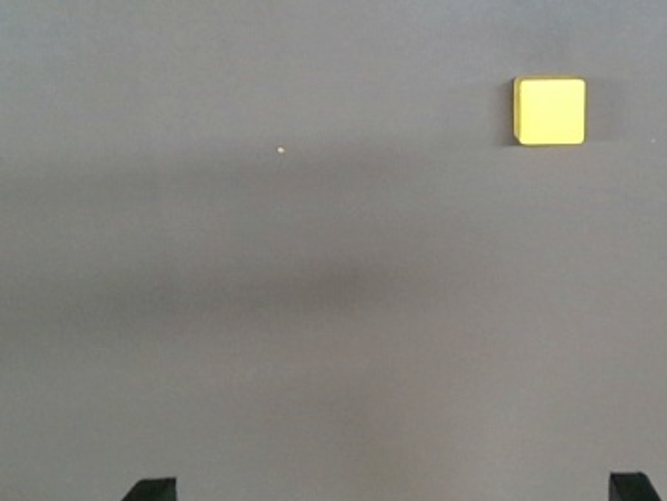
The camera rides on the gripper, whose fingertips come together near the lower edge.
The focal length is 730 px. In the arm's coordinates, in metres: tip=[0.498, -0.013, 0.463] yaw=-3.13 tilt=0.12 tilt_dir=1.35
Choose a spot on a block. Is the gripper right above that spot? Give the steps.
Block: at (550, 110)
Spot straight below the gripper: (440, 163)
Offset right in the image ≈ 0.087 m
Offset up in the image ≈ 0.048 m
Image right, in the arm's axes = (cos(yaw), sin(yaw)) = (cos(-3.13), sin(-3.13)) = (-1.000, -0.012)
Image up, in the arm's axes = (-sin(yaw), cos(yaw)) = (0.012, -1.000)
Move = offset right × image right + offset up × image up = 0.087 × (-1.000, -0.012) + 0.048 × (0.012, -1.000) = (-0.086, -0.049) m
Goal = tip + move = (0.498, -0.013) + (-0.086, -0.049) = (0.412, -0.062) m
Distance to move = √((-0.086)² + (-0.049)²) = 0.099 m
Lined up (within 0.02 m)? 0.099 ≥ 0.02, so no
